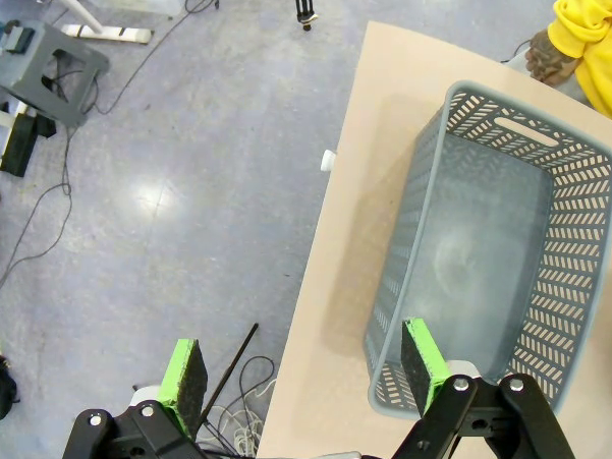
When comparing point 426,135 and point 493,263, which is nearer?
point 426,135

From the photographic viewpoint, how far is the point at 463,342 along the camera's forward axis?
41.3 cm

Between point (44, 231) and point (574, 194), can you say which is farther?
point (44, 231)

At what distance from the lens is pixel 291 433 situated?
41.9 cm

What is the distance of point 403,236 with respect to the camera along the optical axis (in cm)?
34.9

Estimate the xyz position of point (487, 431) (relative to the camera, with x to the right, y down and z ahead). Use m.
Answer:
(0.052, 0.058, 0.086)

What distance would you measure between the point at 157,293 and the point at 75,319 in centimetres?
43.1

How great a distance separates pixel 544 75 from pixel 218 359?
1.340 meters

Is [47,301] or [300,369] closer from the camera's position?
[300,369]

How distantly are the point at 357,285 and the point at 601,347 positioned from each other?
0.412 m

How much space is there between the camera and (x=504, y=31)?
1287mm

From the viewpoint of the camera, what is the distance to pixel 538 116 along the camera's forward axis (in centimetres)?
28.9

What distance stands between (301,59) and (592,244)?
1.230 metres

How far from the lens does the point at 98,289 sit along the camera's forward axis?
1.314 metres

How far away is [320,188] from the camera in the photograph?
129.8 centimetres

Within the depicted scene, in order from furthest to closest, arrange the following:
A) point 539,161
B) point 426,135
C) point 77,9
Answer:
point 77,9 → point 539,161 → point 426,135

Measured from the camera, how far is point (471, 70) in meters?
0.414

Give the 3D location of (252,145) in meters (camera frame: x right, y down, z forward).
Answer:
(-0.195, -0.305, 1.302)

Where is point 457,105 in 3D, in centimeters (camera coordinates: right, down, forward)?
(14.9, -12.2, 32.8)

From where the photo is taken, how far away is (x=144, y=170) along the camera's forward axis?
1311 mm

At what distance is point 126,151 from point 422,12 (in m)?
1.323

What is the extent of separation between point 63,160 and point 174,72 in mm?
609

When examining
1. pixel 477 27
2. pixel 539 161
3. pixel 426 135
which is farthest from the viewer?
pixel 477 27
